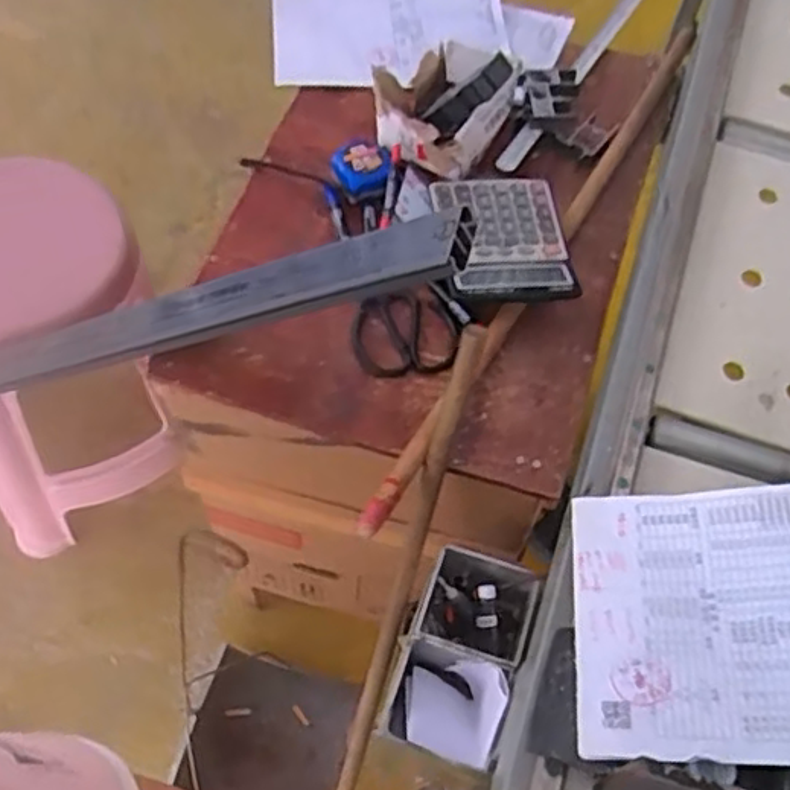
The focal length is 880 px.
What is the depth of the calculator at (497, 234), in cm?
91.8
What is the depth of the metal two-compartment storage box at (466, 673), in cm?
85.5
